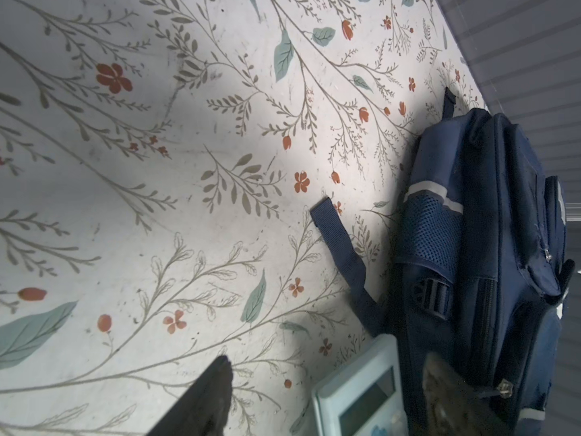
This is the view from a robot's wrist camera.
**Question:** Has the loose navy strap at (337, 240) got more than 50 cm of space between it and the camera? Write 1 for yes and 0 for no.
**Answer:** 0

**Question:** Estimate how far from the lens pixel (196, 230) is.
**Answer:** 17.6 cm, roughly.

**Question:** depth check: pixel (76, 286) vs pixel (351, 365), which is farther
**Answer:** Pixel (351, 365) lies farther out.

